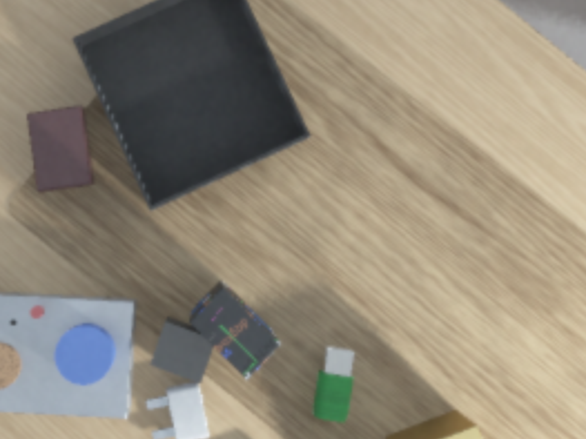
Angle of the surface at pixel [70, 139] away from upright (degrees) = 90
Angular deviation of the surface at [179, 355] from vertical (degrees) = 90
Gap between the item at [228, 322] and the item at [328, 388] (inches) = 1.6
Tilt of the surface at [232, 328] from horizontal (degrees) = 0
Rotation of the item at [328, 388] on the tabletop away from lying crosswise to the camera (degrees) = 81
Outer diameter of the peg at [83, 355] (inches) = 1.5
